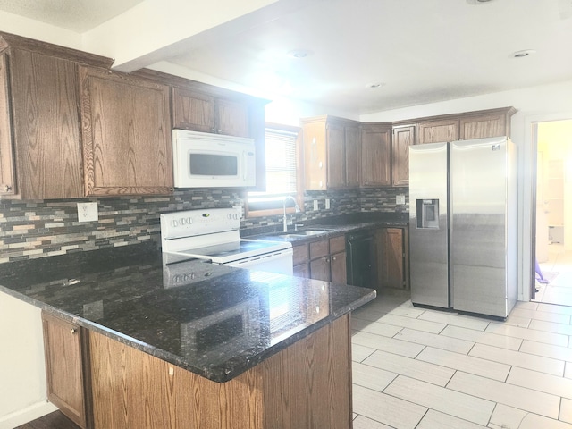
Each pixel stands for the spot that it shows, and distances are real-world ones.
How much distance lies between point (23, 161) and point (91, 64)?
0.68 meters

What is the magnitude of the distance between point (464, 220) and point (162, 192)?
9.58ft

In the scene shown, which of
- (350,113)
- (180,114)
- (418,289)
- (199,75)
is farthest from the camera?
(350,113)

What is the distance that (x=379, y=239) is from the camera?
4.67 metres

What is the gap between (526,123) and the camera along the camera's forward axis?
421cm

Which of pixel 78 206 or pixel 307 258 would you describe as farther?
pixel 307 258

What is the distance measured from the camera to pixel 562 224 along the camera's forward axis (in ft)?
24.8

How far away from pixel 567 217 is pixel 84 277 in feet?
26.9

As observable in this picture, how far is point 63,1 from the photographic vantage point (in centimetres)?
207

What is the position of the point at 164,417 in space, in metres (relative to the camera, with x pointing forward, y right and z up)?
(1.44, -0.45, -0.76)

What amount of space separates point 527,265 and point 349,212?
2.13 m

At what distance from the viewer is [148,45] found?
211cm

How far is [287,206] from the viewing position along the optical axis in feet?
13.7

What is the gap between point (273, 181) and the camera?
409cm

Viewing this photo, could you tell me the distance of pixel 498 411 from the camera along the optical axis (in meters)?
2.27

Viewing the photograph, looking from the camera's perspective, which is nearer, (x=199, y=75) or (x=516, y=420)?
(x=516, y=420)

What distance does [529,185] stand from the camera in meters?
4.24

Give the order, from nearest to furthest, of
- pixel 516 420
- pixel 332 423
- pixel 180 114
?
pixel 332 423
pixel 516 420
pixel 180 114

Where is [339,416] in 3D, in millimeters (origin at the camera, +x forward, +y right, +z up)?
(1594, 219, -831)

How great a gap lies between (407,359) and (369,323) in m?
0.81

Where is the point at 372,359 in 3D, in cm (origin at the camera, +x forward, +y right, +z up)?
(299, 67, -113)

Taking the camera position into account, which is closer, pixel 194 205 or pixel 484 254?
pixel 194 205

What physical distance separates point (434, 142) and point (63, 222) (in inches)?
151
